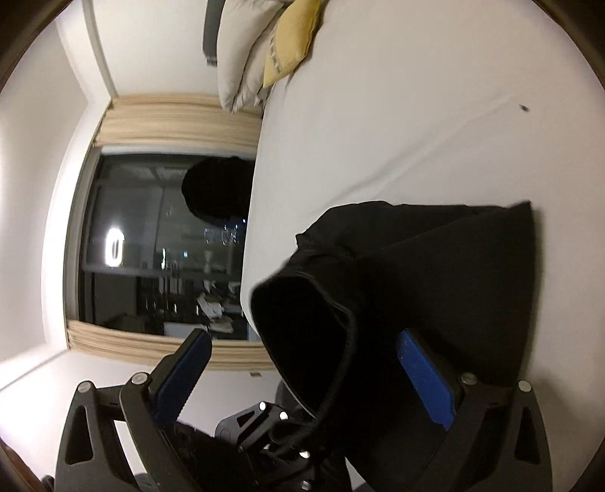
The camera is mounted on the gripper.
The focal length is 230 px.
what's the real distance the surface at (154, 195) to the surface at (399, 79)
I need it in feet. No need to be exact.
9
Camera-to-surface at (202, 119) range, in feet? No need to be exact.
5
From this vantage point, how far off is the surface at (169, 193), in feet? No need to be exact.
7
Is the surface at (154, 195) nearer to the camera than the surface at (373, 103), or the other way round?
surface at (373, 103)
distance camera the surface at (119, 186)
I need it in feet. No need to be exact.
6
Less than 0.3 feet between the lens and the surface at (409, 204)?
no
